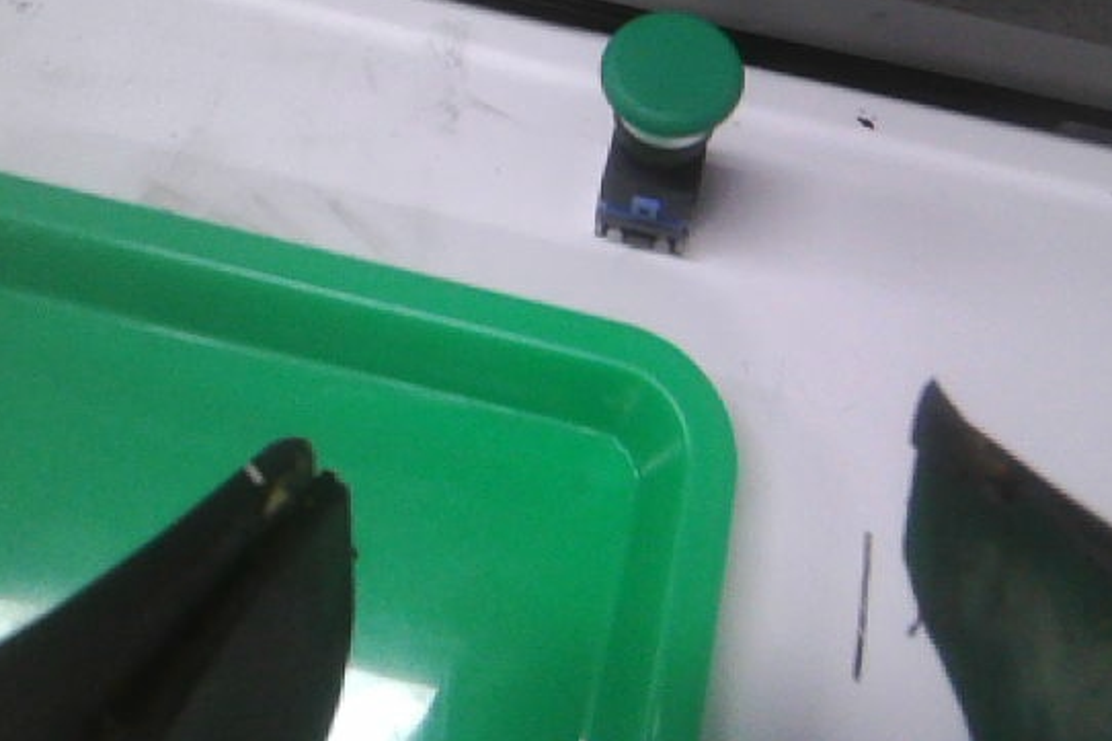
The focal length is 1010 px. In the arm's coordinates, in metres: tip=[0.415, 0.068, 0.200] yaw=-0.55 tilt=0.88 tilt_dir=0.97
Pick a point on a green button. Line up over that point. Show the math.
Green button: at (669, 130)
Spot straight below the gripper: (591, 680)
Gap right in the image ≈ 0.020 m
Gap up in the image ≈ 0.121 m
Image right, in the arm's axes = (cos(yaw), sin(yaw)) = (cos(-0.55), sin(-0.55)) = (0.853, -0.523)
Image up, in the arm's axes = (-sin(yaw), cos(yaw)) = (0.523, 0.853)
Move = gap right × image right + gap up × image up = 0.020 × (0.853, -0.523) + 0.121 × (0.523, 0.853) = (0.080, 0.093) m
Target = tip + move = (0.415, 0.068) + (0.080, 0.093) = (0.495, 0.161) m
Distance to move = √(0.080² + 0.093²) = 0.123 m
Lined up to begin with (within 0.02 m)? 0.123 ≥ 0.02, so no
